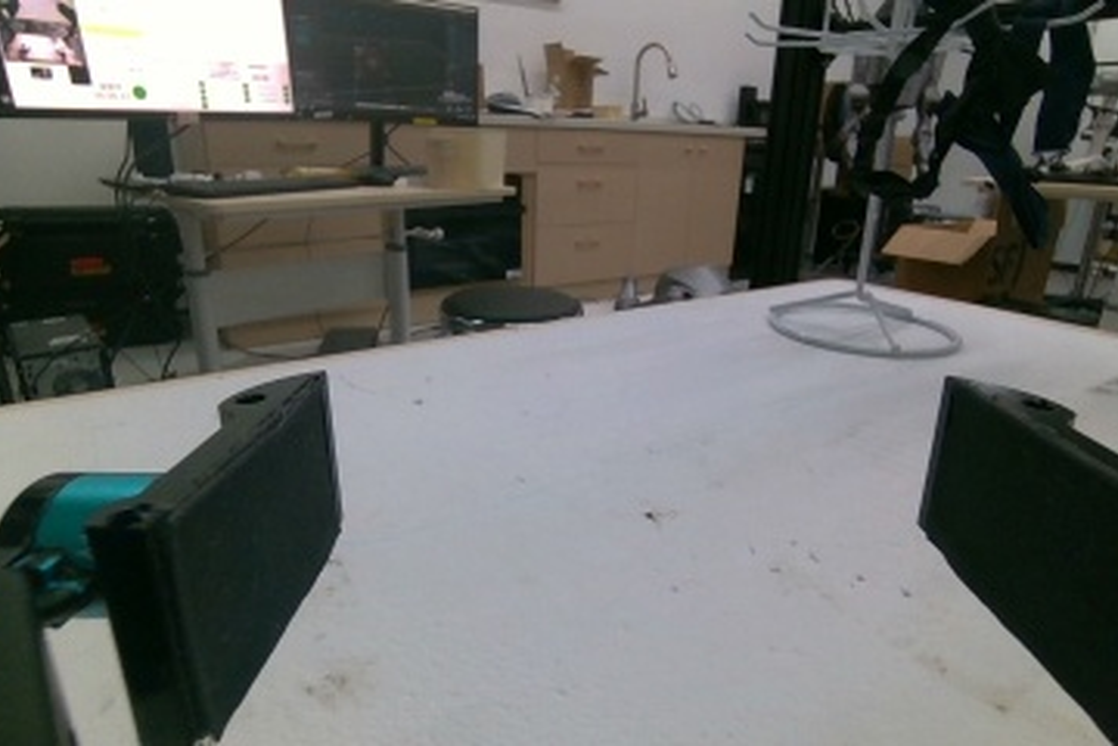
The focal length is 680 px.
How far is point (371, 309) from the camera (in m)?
2.649
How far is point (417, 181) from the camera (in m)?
1.731
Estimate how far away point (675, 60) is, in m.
3.437
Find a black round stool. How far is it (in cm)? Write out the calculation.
Location: (486, 306)
Endpoints: (441, 314), (570, 296)
Apparent span = √((570 − 441)² + (314 − 296)²) = 130 px
True span ≈ 30.3 cm
Distance = focal length × true span ÷ apparent span = 680 × 30.3 ÷ 130 = 158.5 cm
